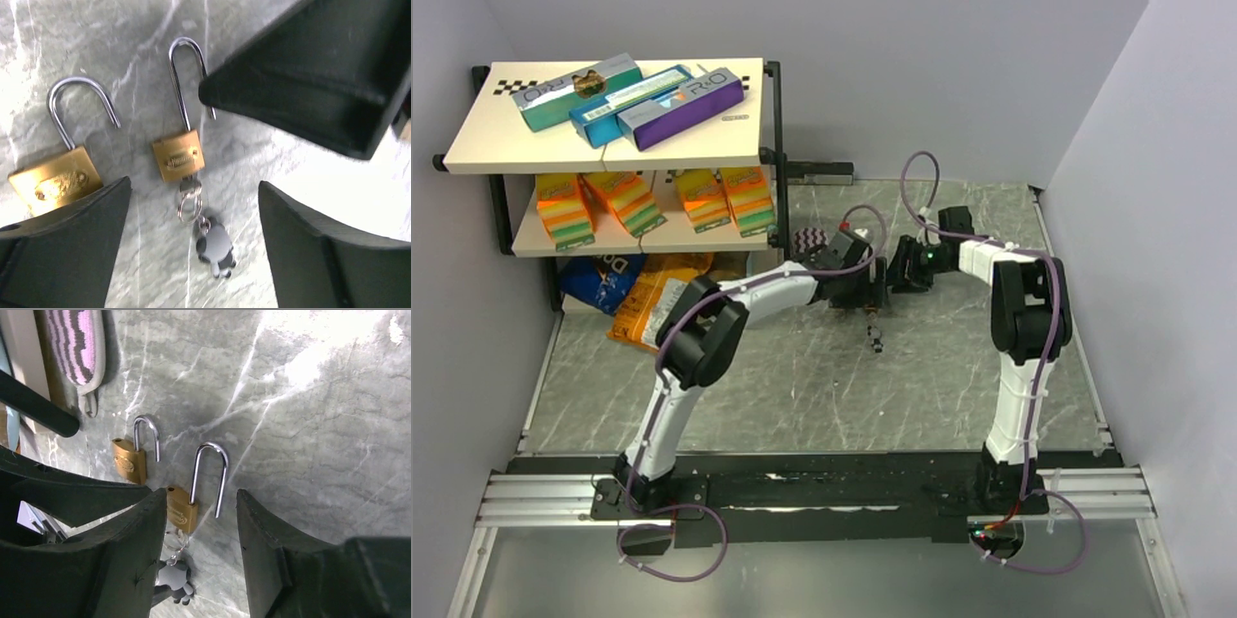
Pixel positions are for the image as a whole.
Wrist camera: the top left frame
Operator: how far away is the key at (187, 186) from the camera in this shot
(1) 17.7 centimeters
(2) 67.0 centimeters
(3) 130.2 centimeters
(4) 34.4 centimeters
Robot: 1
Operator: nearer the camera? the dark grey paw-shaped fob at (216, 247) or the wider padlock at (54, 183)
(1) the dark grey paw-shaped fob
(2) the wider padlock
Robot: 2
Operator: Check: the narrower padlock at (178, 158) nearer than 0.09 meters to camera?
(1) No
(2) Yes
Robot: 1
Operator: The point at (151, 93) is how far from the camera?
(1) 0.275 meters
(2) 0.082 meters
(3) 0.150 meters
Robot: 3
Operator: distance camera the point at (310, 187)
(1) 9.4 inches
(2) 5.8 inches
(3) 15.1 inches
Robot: 1
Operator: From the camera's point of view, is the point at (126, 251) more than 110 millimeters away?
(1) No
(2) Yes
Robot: 2
